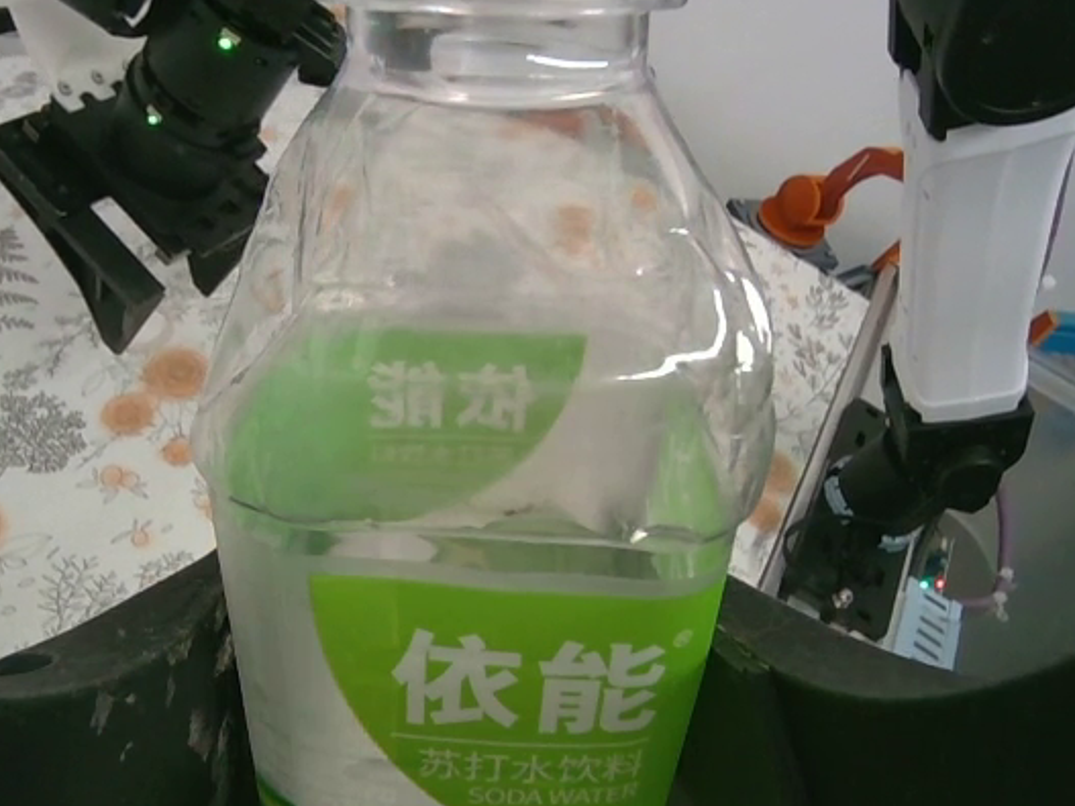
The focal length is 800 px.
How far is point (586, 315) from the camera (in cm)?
7.7
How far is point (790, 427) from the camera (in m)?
0.600
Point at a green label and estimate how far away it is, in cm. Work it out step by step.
Position in the image: (535, 709)
Opposite edges: (353, 712), (687, 720)
Apparent size = sqrt((687 - 353)^2 + (720 - 712)^2) = 334 px
True size: about 3.6 cm
Depth = focal length * true size / apparent size = 800 * 3.6 / 334 = 8.6 cm
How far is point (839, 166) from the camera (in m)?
0.734
